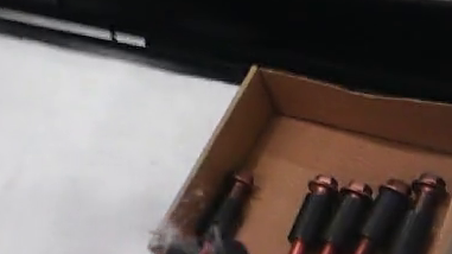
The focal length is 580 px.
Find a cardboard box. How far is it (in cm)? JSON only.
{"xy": [290, 127], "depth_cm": 43.8}
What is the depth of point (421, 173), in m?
0.380
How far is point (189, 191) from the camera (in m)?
0.395
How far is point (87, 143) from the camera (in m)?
0.479
